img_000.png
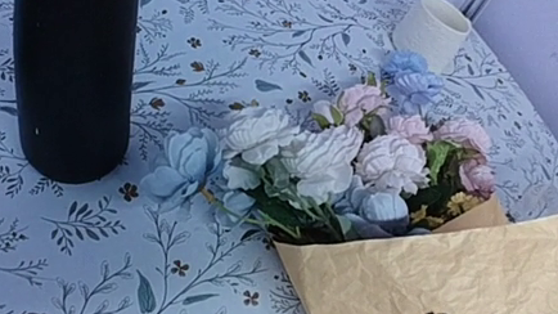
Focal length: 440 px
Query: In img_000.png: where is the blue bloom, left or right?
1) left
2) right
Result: 1)
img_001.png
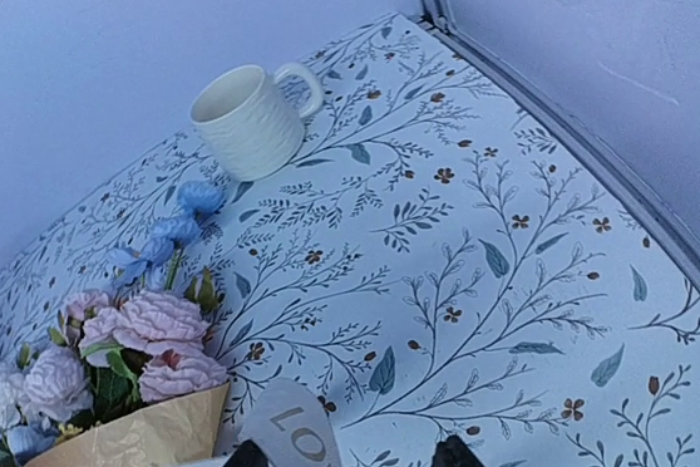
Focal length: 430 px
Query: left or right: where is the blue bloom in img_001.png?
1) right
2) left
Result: 2)
